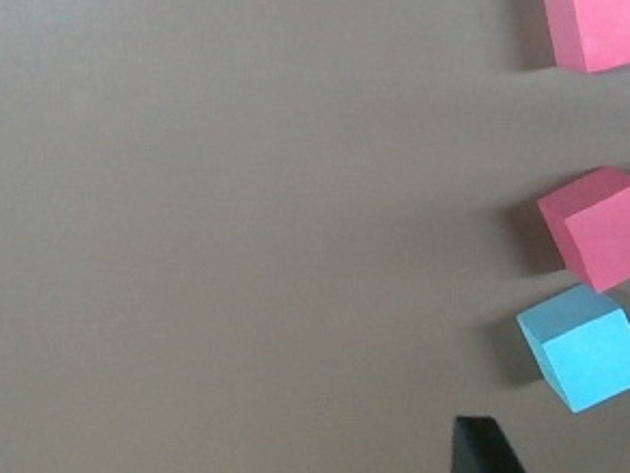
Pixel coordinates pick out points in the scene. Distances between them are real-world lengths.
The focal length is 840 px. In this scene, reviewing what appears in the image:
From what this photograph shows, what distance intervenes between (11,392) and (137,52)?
0.918 feet

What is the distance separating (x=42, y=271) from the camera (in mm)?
624

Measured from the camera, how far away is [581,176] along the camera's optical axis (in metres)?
0.629

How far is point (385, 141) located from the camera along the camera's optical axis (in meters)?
0.616

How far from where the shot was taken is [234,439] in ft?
2.200

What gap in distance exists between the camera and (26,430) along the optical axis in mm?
657

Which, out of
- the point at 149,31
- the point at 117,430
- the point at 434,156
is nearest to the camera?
the point at 149,31

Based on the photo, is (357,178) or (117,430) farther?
(117,430)

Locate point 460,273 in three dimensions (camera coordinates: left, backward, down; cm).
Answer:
(-10.9, -64.7, 2.6)

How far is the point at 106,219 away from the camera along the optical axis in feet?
2.025

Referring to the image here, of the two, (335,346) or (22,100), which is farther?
(335,346)

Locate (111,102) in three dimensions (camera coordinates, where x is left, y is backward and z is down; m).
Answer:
(0.148, -0.594, -0.097)

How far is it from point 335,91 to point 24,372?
32.0 cm

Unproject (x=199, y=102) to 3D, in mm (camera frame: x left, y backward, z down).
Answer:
(84, -599, -98)

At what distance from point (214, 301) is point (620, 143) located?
324 millimetres

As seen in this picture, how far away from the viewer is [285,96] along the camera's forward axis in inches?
23.71

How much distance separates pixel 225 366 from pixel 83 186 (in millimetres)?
175

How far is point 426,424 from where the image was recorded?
67.8 cm

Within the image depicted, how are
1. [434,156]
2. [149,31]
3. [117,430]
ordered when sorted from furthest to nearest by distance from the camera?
[117,430] → [434,156] → [149,31]

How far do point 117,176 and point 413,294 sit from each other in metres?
0.239

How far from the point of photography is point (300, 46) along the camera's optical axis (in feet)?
1.946

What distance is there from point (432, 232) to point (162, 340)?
0.220 meters

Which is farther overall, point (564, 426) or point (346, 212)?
point (564, 426)
